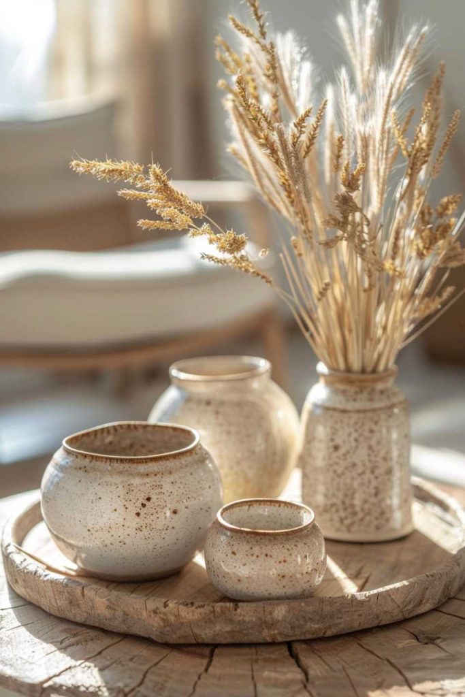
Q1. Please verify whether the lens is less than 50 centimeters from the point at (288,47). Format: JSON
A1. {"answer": false}

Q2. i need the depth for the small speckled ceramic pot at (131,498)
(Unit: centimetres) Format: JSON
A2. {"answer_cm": 109.3}

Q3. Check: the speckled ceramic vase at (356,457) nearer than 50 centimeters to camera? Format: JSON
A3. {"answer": false}

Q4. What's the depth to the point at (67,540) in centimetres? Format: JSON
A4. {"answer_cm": 111.1}

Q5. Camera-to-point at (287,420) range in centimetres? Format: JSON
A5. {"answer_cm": 129.9}

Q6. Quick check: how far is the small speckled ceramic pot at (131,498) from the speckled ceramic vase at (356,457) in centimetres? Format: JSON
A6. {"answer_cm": 22.1}

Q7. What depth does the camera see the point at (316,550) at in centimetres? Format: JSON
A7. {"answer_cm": 106.6}

